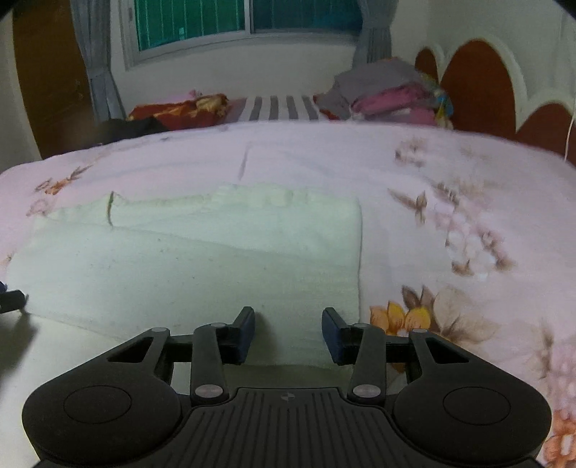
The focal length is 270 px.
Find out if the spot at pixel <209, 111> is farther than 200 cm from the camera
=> no
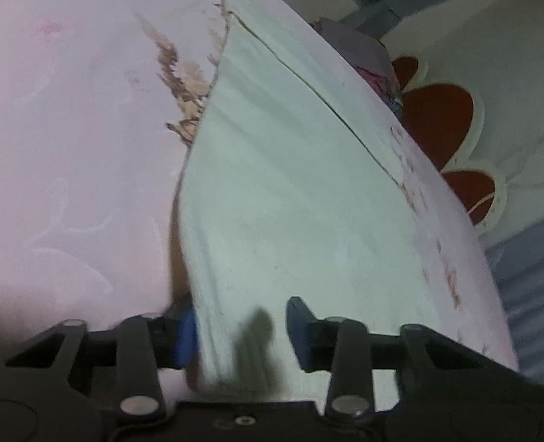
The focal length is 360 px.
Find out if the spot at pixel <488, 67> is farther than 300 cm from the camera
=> no
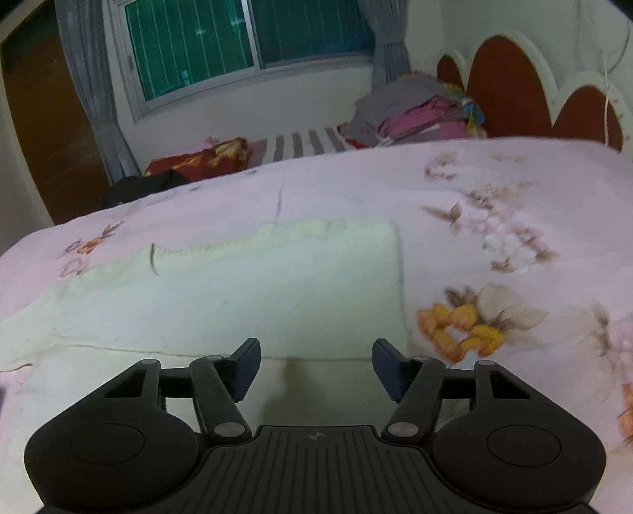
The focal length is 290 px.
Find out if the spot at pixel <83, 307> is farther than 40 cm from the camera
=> no
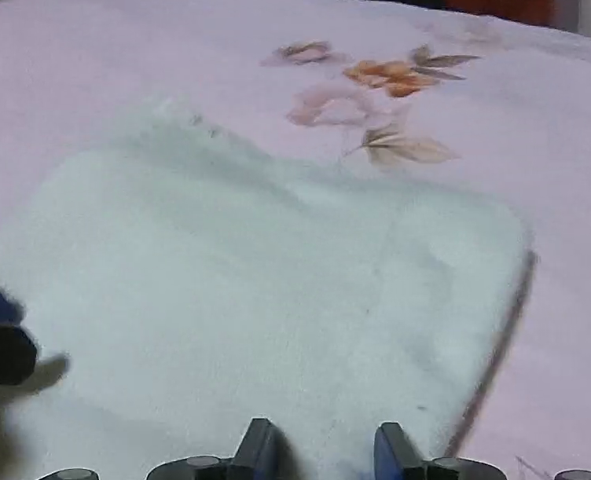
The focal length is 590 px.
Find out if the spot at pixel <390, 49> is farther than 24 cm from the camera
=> yes
